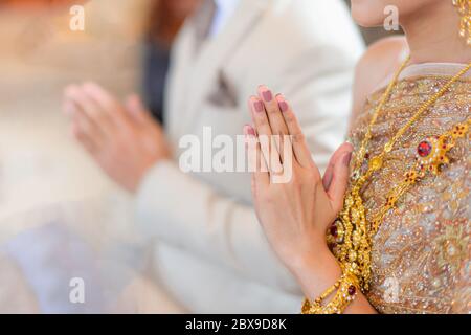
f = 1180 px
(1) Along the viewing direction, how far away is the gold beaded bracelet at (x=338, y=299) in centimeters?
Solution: about 99.7 centimetres
